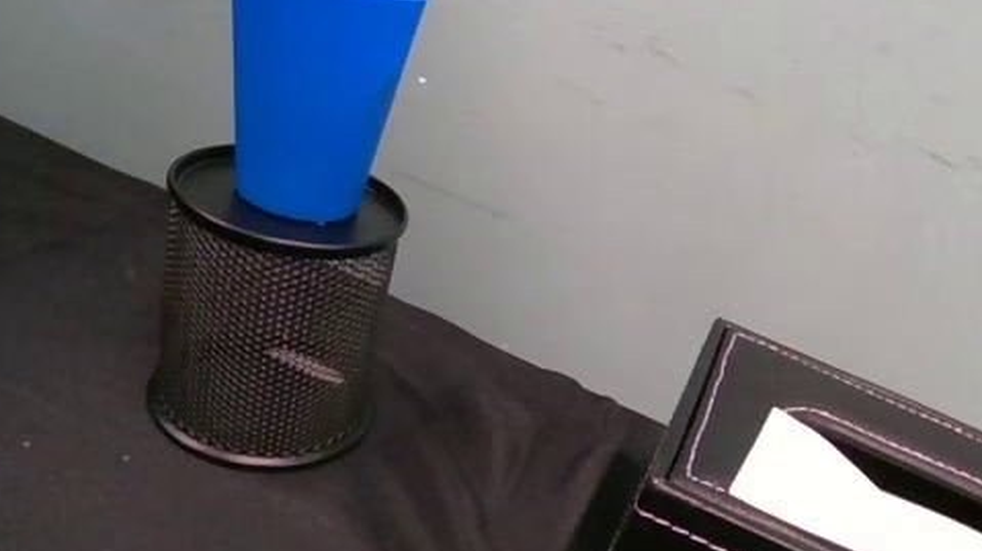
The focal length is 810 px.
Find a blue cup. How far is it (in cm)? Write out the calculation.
Position in the image: (322, 19)
Opposite edges: (234, 61), (389, 110)
Span in the image = sqrt((389 - 234)^2 + (110 - 61)^2) = 163 px
Real span ≈ 5.1 cm
Depth = focal length * real span / span in the image = 810 * 5.1 / 163 = 25.3 cm
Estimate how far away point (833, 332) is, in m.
0.68
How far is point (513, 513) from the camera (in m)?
0.33
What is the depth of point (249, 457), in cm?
30.4
